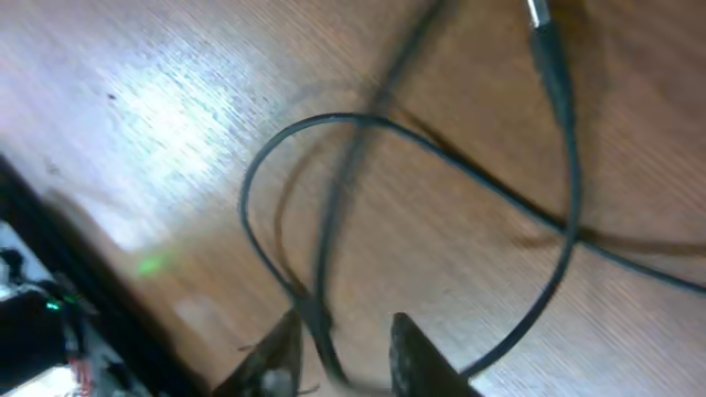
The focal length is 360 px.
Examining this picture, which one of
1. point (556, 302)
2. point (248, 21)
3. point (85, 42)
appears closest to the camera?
point (556, 302)

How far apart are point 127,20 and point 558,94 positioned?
0.804 feet

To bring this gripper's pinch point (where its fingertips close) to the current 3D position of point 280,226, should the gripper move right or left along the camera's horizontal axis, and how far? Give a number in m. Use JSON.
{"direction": "left", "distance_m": 0.040}

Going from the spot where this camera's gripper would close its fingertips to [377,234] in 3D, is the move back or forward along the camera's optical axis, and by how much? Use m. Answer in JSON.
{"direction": "forward", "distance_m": 0.089}

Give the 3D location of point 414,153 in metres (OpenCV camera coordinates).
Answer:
(0.030, -0.020, 0.167)

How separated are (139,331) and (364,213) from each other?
219mm

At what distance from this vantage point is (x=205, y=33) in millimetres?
200

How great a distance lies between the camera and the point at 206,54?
0.663 ft

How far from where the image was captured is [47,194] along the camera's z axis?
297 millimetres

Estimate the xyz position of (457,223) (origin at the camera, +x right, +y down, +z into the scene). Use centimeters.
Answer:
(5.0, 1.2, 16.6)

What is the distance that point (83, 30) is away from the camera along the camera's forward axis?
23.8 cm

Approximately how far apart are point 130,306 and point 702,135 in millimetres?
356

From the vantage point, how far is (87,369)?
28.2 cm

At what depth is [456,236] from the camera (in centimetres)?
16.8

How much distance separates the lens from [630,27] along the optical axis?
12.7cm

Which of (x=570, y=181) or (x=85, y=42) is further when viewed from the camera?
(x=85, y=42)

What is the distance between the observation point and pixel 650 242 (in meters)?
0.14

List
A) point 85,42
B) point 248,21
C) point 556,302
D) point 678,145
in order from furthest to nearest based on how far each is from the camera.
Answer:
point 85,42 → point 248,21 → point 556,302 → point 678,145

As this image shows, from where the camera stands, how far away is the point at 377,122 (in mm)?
171

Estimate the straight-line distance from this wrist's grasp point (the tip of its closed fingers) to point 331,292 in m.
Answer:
0.11

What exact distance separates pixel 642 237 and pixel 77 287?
35.5 centimetres

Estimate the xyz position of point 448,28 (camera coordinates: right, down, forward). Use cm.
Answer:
(4.2, -7.1, 15.0)

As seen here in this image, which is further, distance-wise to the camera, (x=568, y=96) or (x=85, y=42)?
(x=85, y=42)

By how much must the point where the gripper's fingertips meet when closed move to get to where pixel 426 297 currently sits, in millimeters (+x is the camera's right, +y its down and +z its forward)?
(39, 16, 86)

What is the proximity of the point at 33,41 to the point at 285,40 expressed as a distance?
0.713 feet

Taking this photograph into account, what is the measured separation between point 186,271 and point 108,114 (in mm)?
122

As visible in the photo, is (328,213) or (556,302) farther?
(328,213)
